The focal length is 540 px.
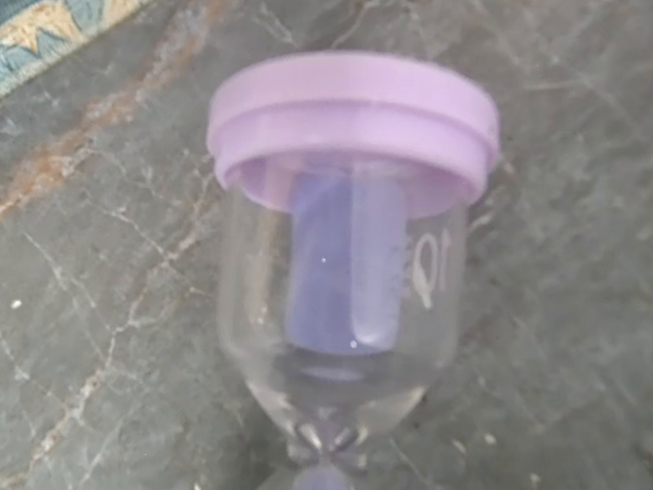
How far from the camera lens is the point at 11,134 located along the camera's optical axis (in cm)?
13.3

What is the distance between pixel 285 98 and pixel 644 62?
65 mm

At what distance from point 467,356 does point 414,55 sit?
0.181 ft

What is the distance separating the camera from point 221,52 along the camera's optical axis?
12.1cm

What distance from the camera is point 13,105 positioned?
5.27 inches

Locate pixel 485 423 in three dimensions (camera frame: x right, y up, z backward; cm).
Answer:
(2.9, -3.1, -9.6)

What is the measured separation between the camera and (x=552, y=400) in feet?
0.309

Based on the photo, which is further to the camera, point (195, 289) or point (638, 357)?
point (195, 289)

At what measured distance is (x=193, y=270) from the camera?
0.115 meters

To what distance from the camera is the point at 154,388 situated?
0.373 feet

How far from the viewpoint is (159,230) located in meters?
0.119

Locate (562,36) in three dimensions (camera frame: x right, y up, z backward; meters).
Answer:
(0.042, 0.034, -0.104)

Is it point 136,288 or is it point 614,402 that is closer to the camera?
point 614,402

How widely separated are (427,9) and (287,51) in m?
0.029

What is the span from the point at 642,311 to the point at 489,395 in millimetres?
29

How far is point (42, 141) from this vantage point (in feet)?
0.428

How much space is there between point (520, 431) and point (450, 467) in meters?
0.014

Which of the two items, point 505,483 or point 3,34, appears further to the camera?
point 3,34

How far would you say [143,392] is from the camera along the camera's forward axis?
114 millimetres

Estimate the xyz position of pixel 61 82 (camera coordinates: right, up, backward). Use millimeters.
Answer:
(-64, 36, -131)

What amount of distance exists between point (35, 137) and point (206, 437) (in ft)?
0.263
